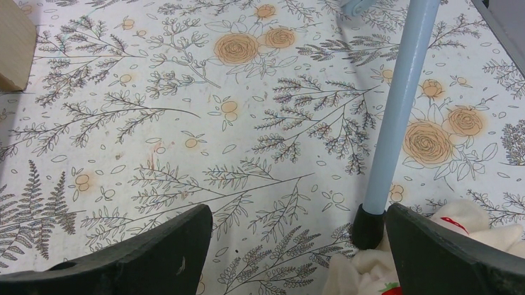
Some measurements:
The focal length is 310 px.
How far am I from the floral cloth @ (198, 102), measured at the fingertips?
a) 147 millimetres b) 50 millimetres c) 85 millimetres
a
